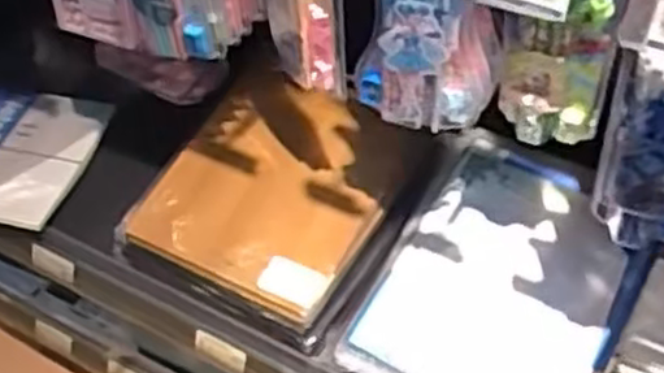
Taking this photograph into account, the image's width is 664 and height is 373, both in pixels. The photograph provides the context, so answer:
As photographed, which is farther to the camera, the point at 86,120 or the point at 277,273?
the point at 86,120

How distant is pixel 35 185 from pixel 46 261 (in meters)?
0.098

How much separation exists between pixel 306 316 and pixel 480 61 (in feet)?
1.043

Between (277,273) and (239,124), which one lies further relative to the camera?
(239,124)

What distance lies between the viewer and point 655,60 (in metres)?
0.611

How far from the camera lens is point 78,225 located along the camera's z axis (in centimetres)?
110.6

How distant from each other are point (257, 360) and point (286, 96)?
31.4 centimetres

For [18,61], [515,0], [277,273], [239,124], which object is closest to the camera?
[515,0]

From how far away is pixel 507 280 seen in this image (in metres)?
0.978

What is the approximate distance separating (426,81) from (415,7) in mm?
81

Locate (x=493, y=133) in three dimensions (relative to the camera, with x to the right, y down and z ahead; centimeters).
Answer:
(19.1, -6.3, 113.1)

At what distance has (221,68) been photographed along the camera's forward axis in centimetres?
128.0

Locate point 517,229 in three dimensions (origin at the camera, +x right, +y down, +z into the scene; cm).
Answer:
(19.9, 4.7, 101.9)

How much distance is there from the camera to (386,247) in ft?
3.477

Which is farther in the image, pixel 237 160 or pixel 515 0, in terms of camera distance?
pixel 237 160

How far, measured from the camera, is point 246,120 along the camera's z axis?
3.606 ft

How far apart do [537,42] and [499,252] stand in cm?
31.9

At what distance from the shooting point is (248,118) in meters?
1.098

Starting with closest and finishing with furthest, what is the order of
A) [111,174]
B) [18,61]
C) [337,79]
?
[337,79]
[111,174]
[18,61]

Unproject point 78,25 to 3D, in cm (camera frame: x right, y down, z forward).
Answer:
(-28.3, -18.0, 102.3)

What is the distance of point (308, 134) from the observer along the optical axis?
1088 millimetres

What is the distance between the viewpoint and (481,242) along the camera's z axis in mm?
1013

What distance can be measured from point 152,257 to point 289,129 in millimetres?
223
